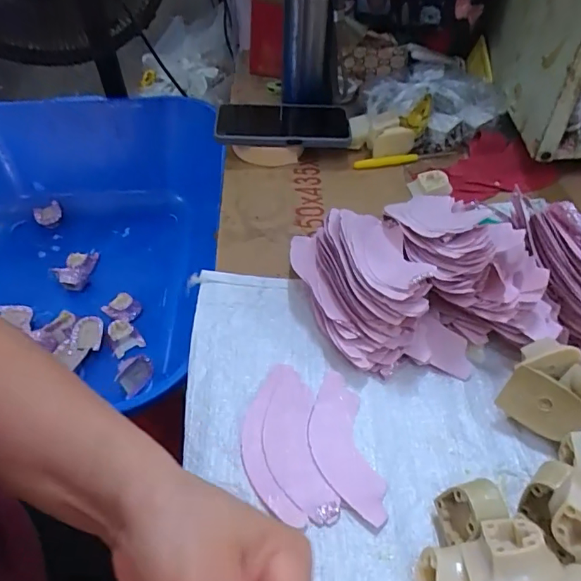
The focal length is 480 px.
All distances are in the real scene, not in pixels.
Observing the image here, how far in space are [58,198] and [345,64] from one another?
22.06 inches

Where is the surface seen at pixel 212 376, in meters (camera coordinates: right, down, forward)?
(-0.066, 0.072, 0.407)

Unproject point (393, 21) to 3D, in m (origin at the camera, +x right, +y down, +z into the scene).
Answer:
(0.137, -0.359, 0.646)

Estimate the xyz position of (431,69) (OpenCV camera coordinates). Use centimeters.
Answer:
(18.0, -28.1, 61.6)

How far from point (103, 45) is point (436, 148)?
22.75 inches

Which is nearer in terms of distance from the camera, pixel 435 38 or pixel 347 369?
pixel 347 369

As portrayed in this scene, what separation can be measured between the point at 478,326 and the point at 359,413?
0.123m

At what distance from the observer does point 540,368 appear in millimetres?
359

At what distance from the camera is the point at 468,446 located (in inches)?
14.35

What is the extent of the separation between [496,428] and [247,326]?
22.3 cm

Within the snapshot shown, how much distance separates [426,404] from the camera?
390mm

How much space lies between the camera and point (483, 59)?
66.3 cm

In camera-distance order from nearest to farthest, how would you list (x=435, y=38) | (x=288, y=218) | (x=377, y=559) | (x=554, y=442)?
(x=377, y=559) → (x=554, y=442) → (x=288, y=218) → (x=435, y=38)

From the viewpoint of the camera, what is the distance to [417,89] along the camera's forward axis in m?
0.596

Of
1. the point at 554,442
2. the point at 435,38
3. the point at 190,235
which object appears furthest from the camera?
the point at 190,235

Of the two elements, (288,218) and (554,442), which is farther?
(288,218)

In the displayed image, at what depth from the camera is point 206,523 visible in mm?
210

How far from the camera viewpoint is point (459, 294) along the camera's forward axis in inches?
14.86

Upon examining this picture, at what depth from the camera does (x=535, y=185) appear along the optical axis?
1.818ft

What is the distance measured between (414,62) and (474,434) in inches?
19.48

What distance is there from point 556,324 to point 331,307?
0.582 ft

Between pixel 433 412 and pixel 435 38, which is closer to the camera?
pixel 433 412

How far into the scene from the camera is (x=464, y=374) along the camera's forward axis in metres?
0.400
